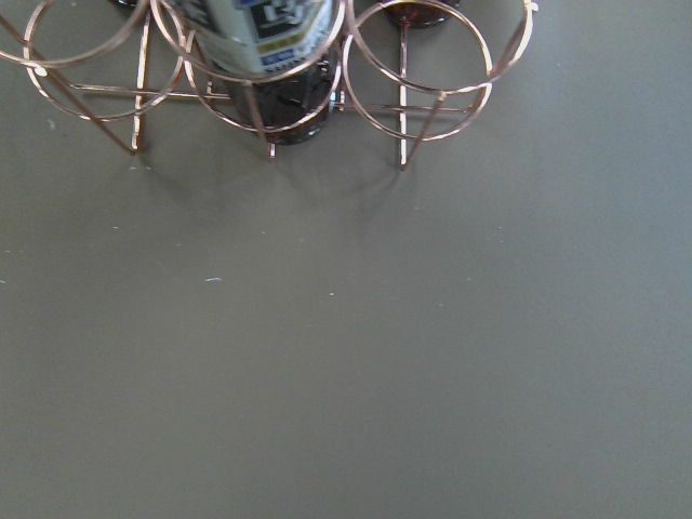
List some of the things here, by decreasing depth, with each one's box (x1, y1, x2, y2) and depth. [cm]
copper wire bottle rack: [0, 0, 538, 170], 34.9 cm
dark glass bottle: [175, 0, 336, 145], 18.9 cm

